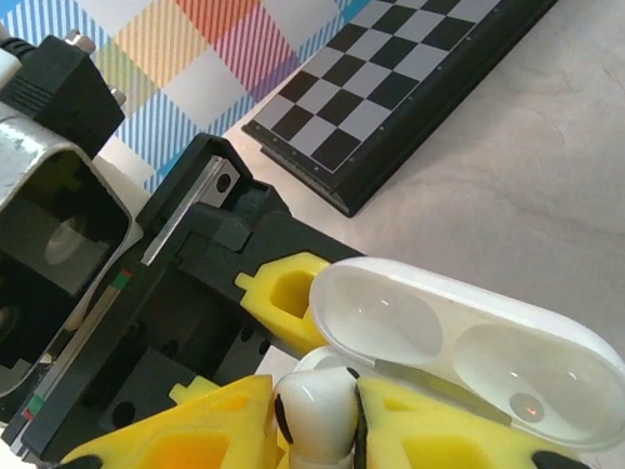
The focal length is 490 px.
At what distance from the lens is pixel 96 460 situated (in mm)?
63

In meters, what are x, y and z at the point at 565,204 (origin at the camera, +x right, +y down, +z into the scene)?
(0.190, -0.023, 0.368)

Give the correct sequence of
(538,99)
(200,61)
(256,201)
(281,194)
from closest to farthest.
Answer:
(256,201) < (538,99) < (281,194) < (200,61)

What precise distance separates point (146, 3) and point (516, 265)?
0.504 meters

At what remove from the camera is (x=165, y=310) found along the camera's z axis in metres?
0.142

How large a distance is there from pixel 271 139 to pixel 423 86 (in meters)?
0.165

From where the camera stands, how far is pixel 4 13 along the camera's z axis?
51.4 cm

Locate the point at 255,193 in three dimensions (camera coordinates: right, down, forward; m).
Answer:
(-0.019, -0.014, 0.162)

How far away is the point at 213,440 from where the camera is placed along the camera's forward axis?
2.78 inches

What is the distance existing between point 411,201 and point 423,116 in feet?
0.270

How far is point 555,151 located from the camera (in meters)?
0.394

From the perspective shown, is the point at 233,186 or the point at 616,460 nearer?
the point at 233,186

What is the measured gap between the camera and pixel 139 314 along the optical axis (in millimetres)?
135

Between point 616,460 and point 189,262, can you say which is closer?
point 189,262

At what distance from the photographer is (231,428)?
0.234 feet

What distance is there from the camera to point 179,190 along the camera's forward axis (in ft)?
0.487

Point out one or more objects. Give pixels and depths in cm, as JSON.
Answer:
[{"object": "white earbud", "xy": [320, 410], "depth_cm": 8.4}]

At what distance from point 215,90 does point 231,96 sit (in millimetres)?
27
